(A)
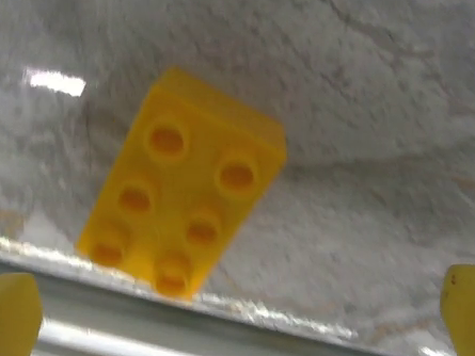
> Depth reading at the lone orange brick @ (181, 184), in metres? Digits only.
0.091
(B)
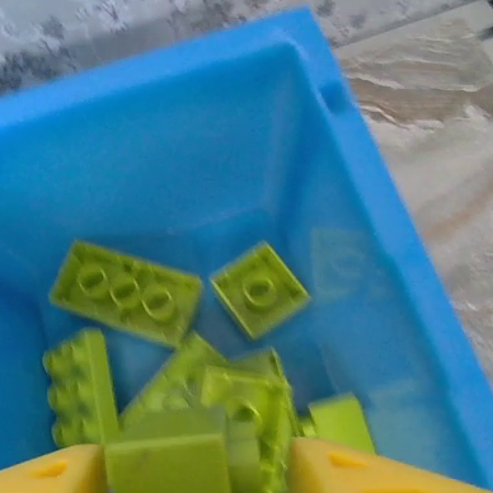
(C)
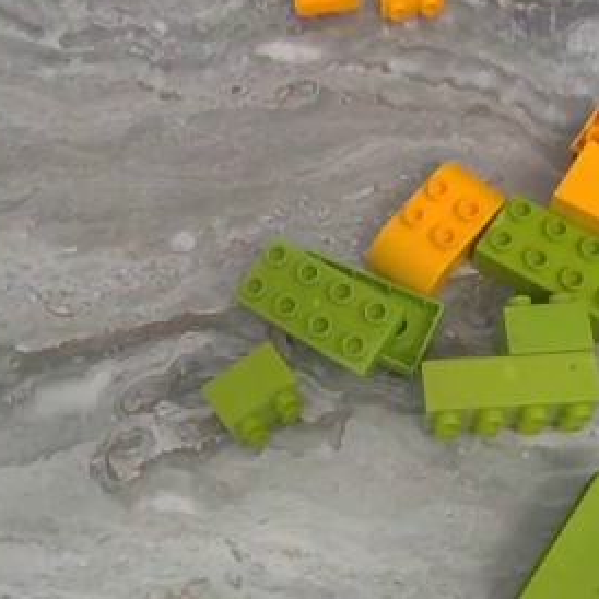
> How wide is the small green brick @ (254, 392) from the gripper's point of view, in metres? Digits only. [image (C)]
0.033
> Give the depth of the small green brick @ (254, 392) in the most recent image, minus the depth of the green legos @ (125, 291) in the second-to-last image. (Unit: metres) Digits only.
0.092
